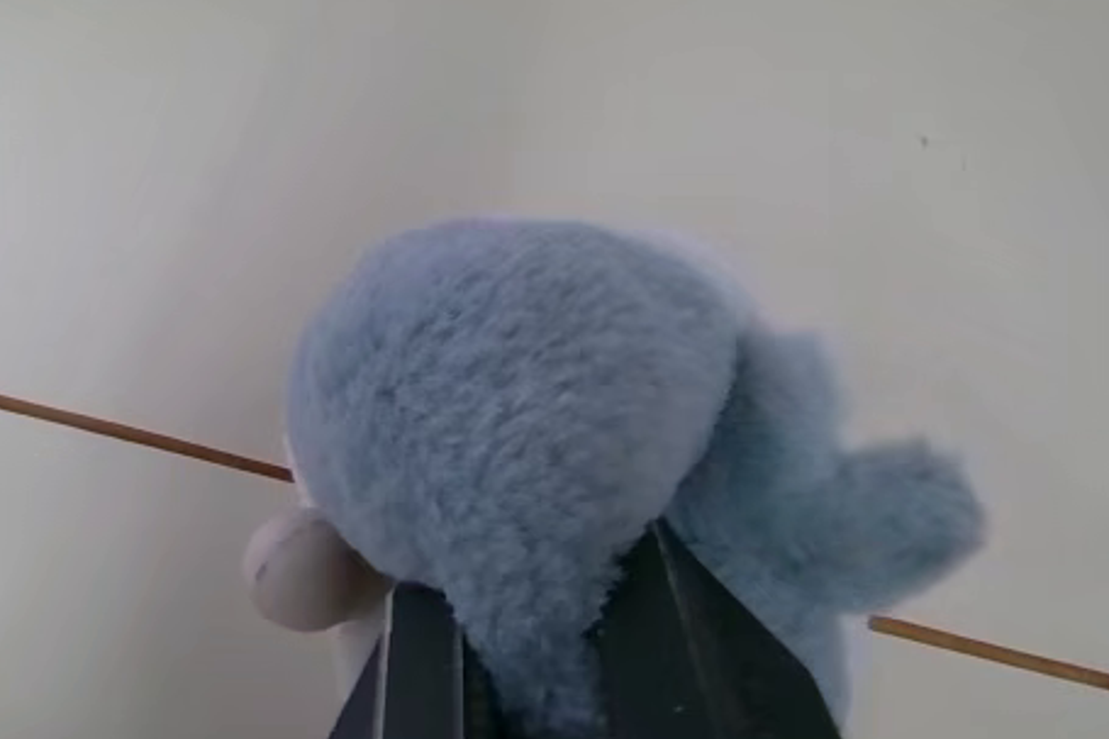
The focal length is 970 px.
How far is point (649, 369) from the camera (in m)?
0.079
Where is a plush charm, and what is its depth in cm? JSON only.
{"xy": [517, 391], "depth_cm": 7.7}
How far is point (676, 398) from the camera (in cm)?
8.0
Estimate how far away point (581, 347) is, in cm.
7.8
